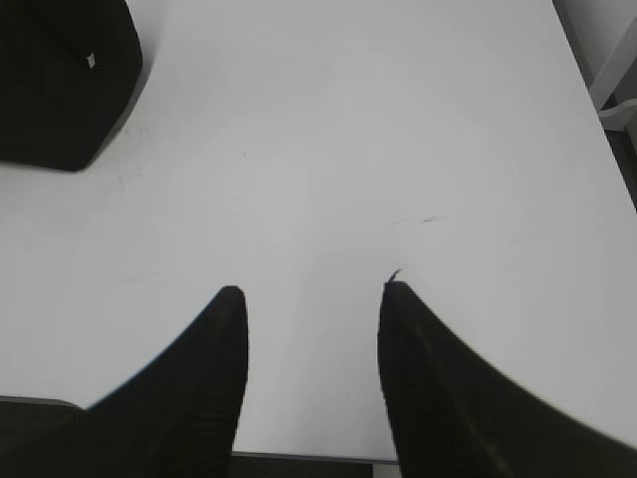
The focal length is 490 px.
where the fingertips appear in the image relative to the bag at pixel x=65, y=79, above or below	below
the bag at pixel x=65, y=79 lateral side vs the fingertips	left
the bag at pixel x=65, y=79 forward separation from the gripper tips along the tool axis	29.9 centimetres
